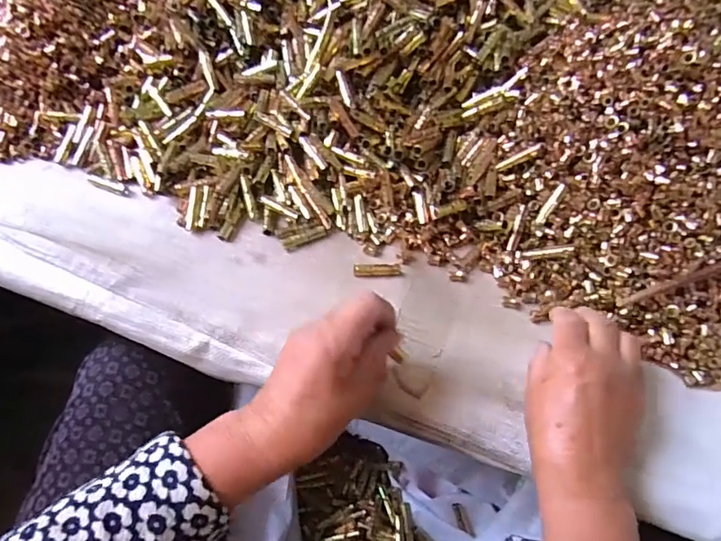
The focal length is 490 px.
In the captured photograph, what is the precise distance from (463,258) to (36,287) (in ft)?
1.148

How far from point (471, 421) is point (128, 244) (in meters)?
0.316

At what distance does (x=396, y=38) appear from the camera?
452 millimetres

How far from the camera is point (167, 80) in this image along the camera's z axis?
1.581 ft

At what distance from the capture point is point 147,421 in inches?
15.95

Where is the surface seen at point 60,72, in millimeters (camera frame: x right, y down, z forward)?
(-286, -189, 481)

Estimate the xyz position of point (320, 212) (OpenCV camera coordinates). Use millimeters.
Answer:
(-35, -52, 438)

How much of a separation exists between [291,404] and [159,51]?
0.374 metres

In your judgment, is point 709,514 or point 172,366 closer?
point 709,514

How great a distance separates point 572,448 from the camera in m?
0.295

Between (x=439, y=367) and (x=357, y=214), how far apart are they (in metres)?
0.153

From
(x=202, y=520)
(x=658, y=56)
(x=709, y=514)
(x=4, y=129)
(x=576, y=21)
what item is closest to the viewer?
(x=202, y=520)

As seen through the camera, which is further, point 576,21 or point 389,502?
point 389,502

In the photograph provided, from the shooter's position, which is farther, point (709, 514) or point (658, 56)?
point (658, 56)

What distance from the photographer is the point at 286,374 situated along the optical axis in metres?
0.306

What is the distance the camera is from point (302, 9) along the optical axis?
0.484 metres

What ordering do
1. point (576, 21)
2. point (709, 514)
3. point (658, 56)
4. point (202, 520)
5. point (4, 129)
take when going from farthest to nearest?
point (4, 129)
point (576, 21)
point (658, 56)
point (709, 514)
point (202, 520)

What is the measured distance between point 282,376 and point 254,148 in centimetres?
23.5

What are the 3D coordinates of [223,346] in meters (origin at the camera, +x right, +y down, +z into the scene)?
(-0.106, 0.059, 0.386)

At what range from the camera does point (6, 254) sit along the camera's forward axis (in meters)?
0.418

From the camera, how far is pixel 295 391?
0.976 feet

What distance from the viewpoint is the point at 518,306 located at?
1.306 ft
